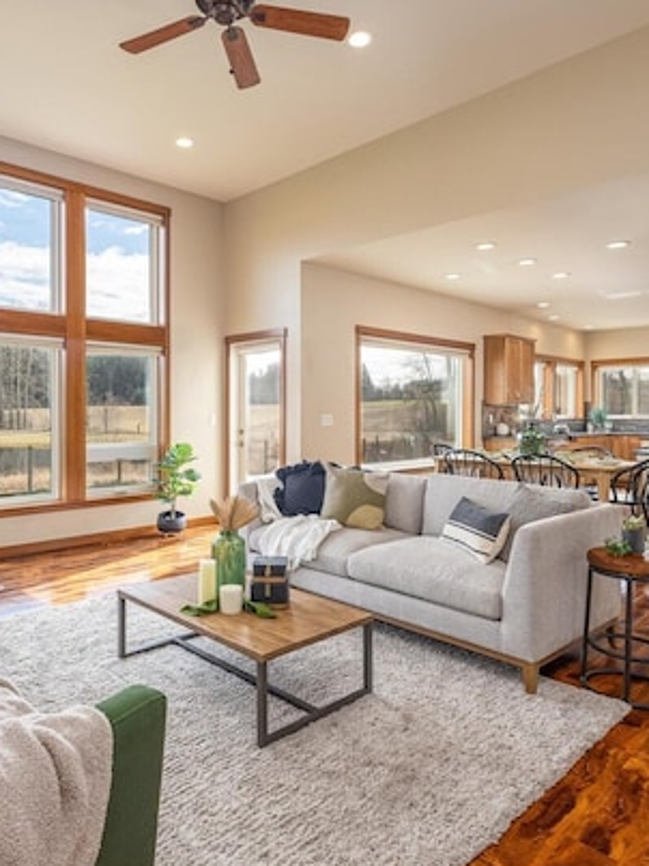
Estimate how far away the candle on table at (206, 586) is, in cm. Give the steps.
Endpoints: (208, 558), (207, 608)
Physical size ~ 23.5 cm
Size in the image = sqrt((208 - 207)**2 + (608 - 558)**2) = 50 px
Focal length ~ 610 px
Distance = focal length * physical size / size in the image = 610 * 23.5 / 50 = 286.7 cm
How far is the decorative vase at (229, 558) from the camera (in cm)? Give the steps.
Endpoints: (226, 530), (234, 585)
Physical size ~ 25.7 cm
Size in the image = sqrt((234 - 226)**2 + (585 - 530)**2) = 56 px
Distance = focal length * physical size / size in the image = 610 * 25.7 / 56 = 279.9 cm
